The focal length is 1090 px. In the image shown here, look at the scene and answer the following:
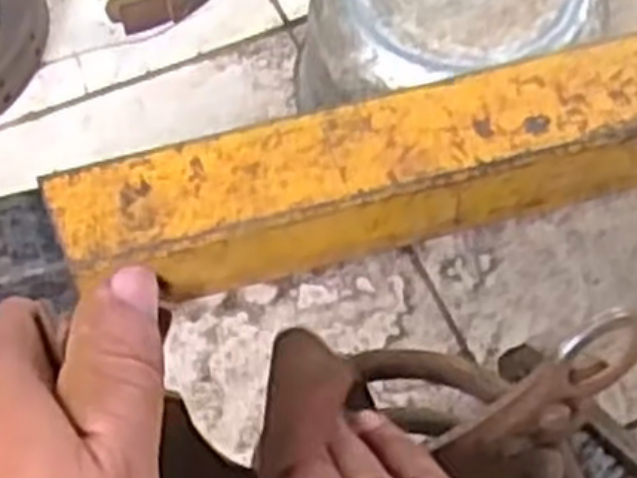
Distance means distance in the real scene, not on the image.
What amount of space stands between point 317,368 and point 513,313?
0.417 metres

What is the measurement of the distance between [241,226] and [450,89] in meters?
0.154

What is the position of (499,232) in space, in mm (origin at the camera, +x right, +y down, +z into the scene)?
(131, -5, 801)

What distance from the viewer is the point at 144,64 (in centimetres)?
86.6

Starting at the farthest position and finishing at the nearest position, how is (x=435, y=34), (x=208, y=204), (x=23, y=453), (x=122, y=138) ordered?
(x=122, y=138), (x=435, y=34), (x=208, y=204), (x=23, y=453)

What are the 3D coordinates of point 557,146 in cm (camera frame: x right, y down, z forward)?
(13.8, -5.4, 63.9)

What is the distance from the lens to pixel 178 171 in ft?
2.073

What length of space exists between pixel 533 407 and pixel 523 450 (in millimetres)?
16

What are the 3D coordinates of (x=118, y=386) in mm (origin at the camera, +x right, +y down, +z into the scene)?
(-47, 35, 254)

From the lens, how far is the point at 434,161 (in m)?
0.634

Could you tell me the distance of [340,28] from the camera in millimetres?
743

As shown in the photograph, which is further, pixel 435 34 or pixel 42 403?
pixel 435 34

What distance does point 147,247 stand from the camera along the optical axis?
0.607 m

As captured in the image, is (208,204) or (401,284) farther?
(401,284)

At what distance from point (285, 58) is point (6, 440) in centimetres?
66.1

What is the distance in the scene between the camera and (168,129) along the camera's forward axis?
0.845 metres

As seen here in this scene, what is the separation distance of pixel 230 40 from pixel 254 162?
0.269 metres

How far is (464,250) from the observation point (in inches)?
31.36

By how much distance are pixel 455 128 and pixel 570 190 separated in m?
0.091

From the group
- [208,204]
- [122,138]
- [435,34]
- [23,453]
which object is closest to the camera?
[23,453]

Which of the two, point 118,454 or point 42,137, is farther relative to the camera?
point 42,137

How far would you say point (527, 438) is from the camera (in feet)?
1.342

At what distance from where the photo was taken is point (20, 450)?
0.239 meters
